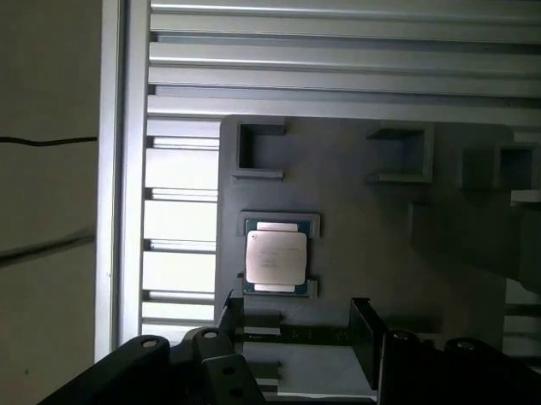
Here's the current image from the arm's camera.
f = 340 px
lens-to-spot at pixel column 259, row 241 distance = 23.6 cm
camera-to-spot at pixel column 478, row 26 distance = 25.0 cm
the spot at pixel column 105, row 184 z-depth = 25.7 cm
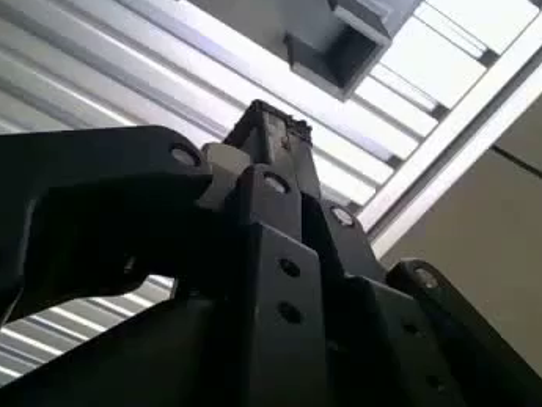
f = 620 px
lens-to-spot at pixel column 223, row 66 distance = 33.4 cm
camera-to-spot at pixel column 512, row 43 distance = 33.5 cm
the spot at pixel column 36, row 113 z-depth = 34.5 cm
